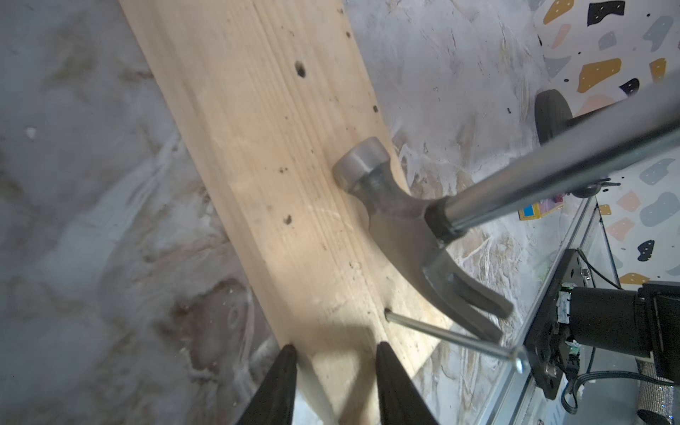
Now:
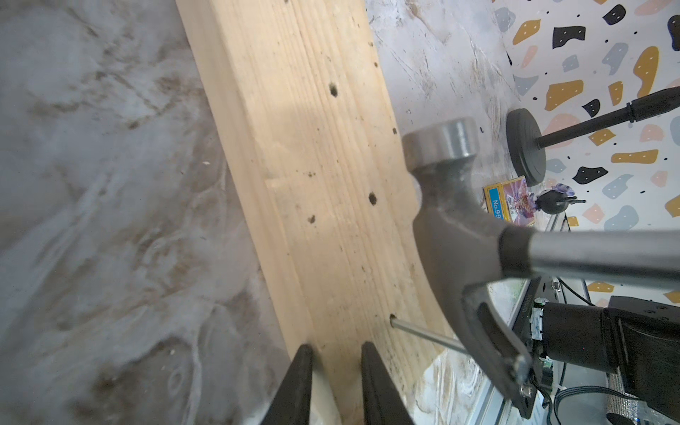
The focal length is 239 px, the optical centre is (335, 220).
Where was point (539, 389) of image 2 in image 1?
[565, 371]
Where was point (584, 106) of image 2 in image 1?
[622, 86]
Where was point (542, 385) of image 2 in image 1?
[568, 368]
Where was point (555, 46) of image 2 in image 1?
[590, 23]
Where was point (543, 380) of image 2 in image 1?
[569, 362]
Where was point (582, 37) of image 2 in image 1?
[621, 12]
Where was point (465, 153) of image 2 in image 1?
moved
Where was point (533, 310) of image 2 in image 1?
[560, 294]
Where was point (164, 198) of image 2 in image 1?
hidden
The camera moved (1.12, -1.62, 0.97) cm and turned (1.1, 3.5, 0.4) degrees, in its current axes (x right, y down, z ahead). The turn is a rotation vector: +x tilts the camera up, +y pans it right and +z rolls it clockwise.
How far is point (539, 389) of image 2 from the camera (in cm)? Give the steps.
Same point in image 1: (565, 371)
Lens distortion: small, but non-square pixels can throw off triangulation
Depth ≈ 28.3 cm
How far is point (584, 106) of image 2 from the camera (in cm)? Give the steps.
Same point in image 1: (622, 86)
Lens distortion: small, but non-square pixels can throw off triangulation
Depth ≈ 42.1 cm
